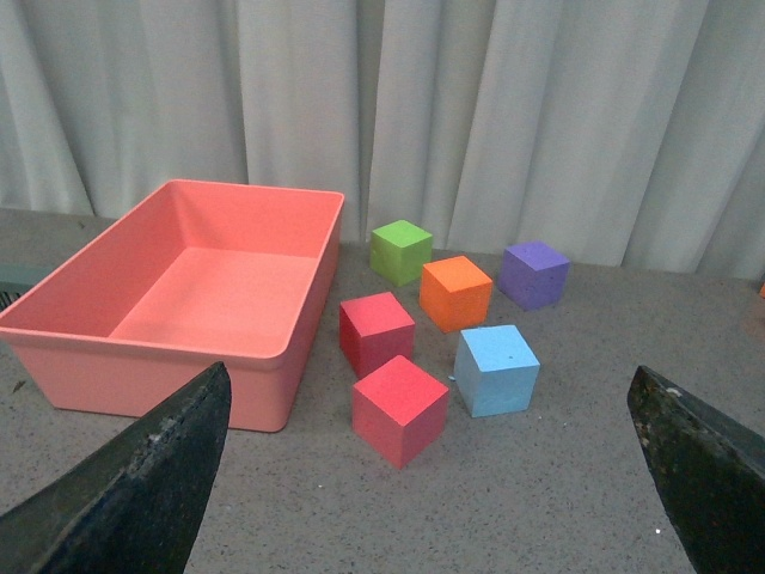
Gripper needs to go left or right to reach the smooth blue block at [495, 364]?
Options: right | left
=> right
How far forward until the jaws are level with the smooth blue block at [495, 364]?
Options: 26 cm | 111 cm | 54 cm | 13 cm
=> 26 cm
